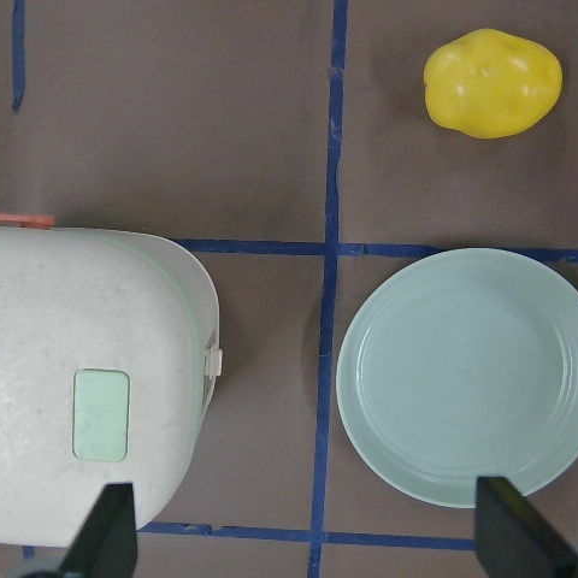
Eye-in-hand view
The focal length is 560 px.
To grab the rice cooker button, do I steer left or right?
Left
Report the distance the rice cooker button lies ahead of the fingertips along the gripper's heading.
0.107 m
